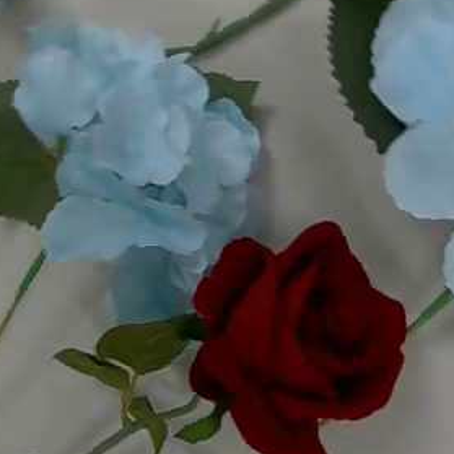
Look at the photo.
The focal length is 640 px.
Depth of the red flower from the viewer? Tell me briefly. Answer: Around 23.0 cm.
How wide does the hand have to open to take the red flower? Tell me briefly. Answer: Around 8.3 cm across.
